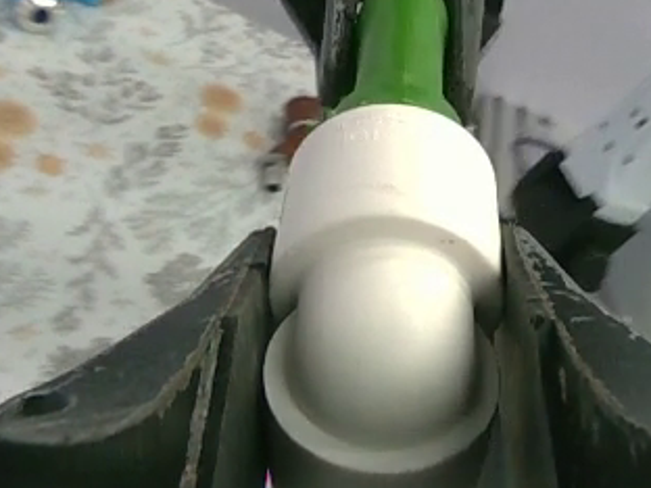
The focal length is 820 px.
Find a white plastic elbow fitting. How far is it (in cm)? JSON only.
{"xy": [387, 245], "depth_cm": 11.6}
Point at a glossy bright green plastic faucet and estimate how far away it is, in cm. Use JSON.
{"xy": [401, 26], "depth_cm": 17.8}
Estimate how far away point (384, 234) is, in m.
0.117
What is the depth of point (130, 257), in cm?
56.9
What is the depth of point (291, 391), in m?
0.111
